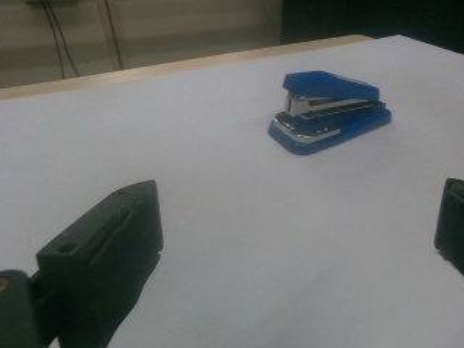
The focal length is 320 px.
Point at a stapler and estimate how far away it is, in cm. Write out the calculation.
Position in the image: (335, 109)
Endpoints: (270, 125), (373, 86)
Size in the image = sqrt((373 - 270)^2 + (125 - 86)^2) = 110 px
Actual size: about 11.2 cm
Depth = focal length * actual size / size in the image = 320 * 11.2 / 110 = 32.6 cm
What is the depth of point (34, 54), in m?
1.158
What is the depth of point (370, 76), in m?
0.449
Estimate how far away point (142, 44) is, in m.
1.409
